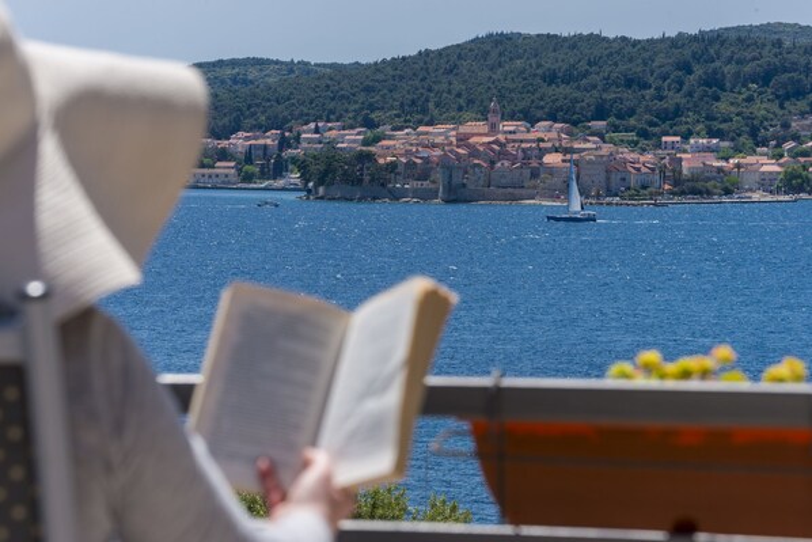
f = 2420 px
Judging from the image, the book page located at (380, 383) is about 0.18 meters long.
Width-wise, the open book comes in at 0.22 meters.
